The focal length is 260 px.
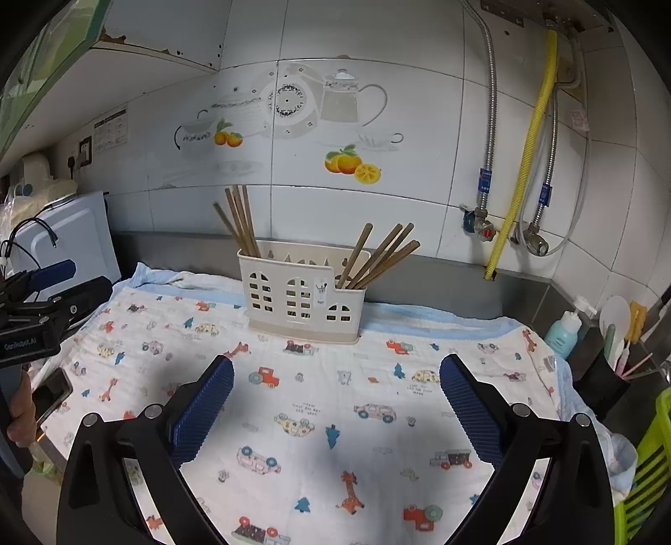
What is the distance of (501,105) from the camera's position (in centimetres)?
31.0

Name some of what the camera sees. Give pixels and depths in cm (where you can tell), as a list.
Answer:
- holder [300,293]: 37.4 cm
- phone [50,394]
- soap bottle [565,330]

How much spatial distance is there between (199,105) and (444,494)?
0.736 meters

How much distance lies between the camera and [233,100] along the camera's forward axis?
366 mm

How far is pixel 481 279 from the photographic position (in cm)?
46.7

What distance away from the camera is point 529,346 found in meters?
0.389

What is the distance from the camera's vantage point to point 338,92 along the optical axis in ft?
1.154

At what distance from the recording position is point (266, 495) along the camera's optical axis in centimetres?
19.9

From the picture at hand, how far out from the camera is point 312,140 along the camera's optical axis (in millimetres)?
401

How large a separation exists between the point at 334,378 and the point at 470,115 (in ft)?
1.631

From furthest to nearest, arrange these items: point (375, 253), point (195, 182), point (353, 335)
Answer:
point (195, 182) → point (353, 335) → point (375, 253)

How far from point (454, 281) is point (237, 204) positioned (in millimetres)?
420

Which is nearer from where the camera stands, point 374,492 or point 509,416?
point 509,416

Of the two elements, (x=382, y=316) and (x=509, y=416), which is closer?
(x=509, y=416)

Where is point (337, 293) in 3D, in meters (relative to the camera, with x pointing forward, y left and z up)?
(0.370, -0.004, -0.012)

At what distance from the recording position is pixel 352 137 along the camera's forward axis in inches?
15.44

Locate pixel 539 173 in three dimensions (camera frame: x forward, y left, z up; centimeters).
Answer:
(34.4, -39.1, 21.3)

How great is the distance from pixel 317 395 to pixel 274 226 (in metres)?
0.326
